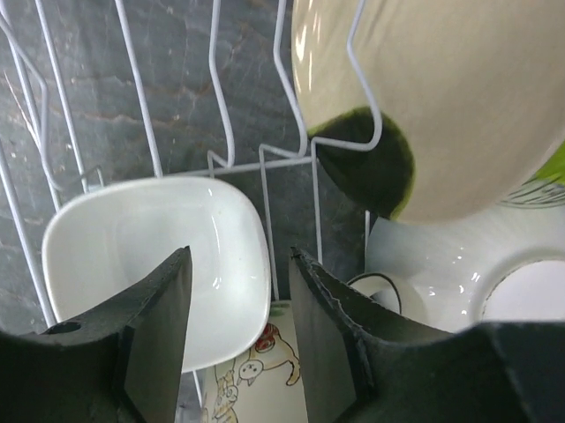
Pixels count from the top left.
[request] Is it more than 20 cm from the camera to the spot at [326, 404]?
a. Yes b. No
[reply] b. No
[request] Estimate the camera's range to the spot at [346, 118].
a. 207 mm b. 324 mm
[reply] a. 207 mm
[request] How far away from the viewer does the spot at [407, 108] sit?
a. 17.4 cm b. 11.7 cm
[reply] a. 17.4 cm
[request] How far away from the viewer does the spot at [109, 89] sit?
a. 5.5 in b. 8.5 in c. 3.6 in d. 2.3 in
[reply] b. 8.5 in
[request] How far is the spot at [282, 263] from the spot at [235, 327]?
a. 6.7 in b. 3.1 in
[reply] b. 3.1 in
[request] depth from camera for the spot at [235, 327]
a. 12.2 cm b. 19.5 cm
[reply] b. 19.5 cm
